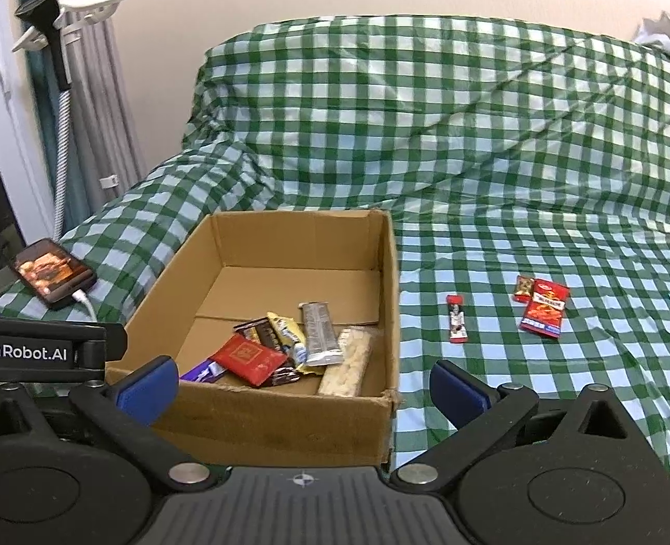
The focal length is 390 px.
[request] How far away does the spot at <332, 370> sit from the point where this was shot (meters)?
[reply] It's roughly 0.406 m from the lens.
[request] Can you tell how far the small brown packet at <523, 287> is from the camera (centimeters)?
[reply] 57.3 cm.
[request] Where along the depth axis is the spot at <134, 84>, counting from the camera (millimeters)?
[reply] 978 mm, roughly.
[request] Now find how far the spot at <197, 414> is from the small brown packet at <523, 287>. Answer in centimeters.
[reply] 50.7 cm or so.
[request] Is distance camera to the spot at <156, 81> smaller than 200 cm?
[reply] yes
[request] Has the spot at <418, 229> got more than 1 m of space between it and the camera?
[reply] no
